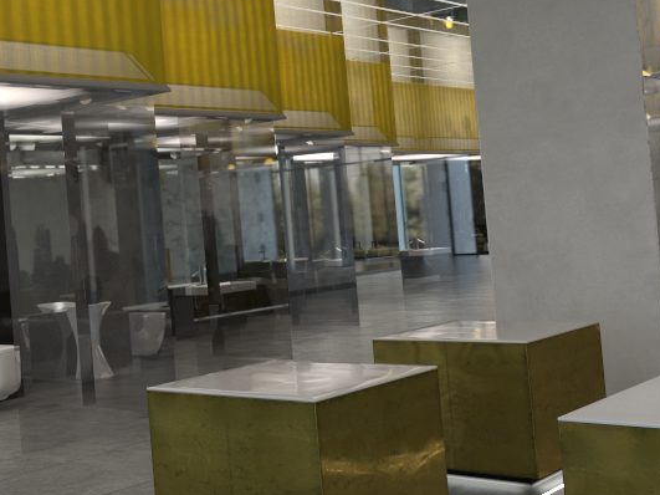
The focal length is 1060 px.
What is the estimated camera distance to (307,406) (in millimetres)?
6538

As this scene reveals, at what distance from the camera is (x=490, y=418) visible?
30.4ft

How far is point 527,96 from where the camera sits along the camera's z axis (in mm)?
12182

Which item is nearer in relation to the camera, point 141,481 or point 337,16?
point 141,481

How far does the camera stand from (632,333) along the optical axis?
38.9 feet

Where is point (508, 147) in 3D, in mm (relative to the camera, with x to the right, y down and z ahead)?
(1783, -1070, 12318)

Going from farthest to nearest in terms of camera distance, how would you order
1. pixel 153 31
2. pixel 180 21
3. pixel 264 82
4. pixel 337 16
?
pixel 337 16 > pixel 264 82 > pixel 180 21 > pixel 153 31

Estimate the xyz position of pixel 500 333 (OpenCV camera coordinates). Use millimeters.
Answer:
(1312, 703, 9667)

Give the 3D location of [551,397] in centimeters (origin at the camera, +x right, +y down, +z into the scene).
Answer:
(164, 117, 940)

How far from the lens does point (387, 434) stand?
7198 millimetres

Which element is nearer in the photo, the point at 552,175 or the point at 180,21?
the point at 552,175

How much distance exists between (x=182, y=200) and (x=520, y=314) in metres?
10.4

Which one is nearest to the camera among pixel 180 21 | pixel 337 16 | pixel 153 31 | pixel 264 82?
pixel 153 31

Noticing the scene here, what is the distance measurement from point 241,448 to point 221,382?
634 mm

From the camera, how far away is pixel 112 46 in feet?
39.1

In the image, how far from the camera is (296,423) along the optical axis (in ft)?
21.6

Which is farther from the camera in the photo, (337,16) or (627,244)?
(337,16)

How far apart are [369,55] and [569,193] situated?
1450cm

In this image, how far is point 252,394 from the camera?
266 inches

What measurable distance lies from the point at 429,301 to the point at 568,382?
18506mm

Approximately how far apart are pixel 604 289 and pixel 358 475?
5.71 meters

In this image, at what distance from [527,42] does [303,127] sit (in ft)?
30.7

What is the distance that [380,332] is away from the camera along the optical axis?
69.9 feet
